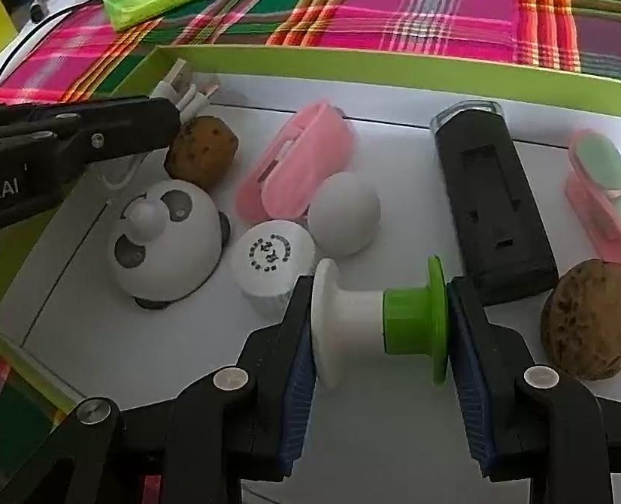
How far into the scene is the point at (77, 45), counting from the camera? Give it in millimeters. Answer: 305
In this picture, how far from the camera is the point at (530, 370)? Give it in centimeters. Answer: 7.9
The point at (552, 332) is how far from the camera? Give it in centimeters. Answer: 10.4
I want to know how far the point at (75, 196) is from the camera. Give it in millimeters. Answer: 175
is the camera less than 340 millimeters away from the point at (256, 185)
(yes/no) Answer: yes
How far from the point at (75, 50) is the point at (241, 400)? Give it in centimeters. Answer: 33.0
